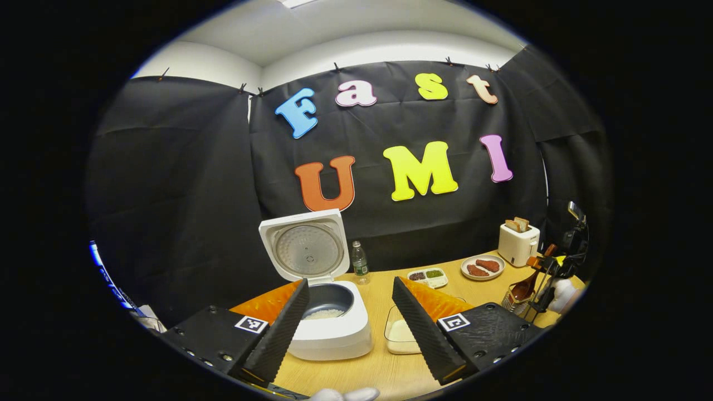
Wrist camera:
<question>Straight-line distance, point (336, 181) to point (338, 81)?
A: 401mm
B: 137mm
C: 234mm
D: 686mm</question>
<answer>D</answer>
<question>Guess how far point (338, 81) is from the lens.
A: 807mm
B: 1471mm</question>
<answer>A</answer>
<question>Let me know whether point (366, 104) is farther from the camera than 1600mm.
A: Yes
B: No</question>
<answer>B</answer>
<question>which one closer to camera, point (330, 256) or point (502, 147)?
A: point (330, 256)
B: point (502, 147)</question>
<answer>A</answer>
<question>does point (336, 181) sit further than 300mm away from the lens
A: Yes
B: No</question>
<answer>A</answer>
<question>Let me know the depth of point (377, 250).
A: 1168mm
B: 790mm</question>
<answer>B</answer>
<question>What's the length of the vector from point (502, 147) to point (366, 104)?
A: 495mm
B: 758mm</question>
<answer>B</answer>
